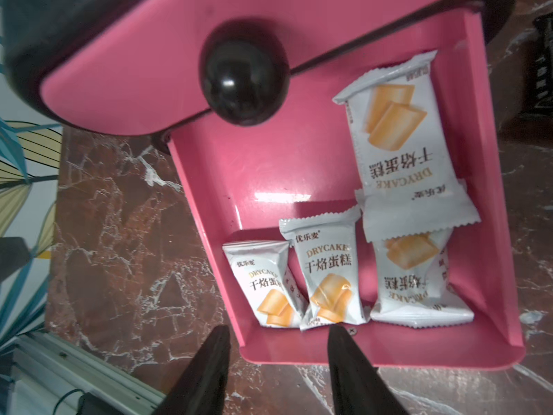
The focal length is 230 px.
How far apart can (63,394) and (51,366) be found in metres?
0.051

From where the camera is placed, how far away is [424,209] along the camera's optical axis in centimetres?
12.6

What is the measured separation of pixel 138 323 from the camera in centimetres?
31.2

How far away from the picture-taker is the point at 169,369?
0.945ft

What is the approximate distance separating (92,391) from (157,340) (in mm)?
157

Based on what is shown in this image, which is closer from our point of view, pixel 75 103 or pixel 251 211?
pixel 75 103

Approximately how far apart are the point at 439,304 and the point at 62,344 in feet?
1.806

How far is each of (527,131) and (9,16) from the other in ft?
0.938

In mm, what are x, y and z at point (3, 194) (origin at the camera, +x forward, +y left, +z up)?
(396, 465, 21)

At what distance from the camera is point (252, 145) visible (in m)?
0.172

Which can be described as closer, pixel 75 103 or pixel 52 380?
pixel 75 103

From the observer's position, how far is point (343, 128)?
0.149m

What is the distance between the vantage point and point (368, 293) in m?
0.171

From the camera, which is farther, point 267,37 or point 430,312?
point 430,312

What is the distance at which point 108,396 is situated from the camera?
0.330 meters

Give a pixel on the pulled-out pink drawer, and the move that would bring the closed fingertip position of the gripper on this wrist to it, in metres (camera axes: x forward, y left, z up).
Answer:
(256, 172), offset (0.081, 0.016, 0.074)

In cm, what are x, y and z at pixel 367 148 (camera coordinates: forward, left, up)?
(13.0, -5.1, 3.1)

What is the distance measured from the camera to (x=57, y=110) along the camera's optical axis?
0.322ft
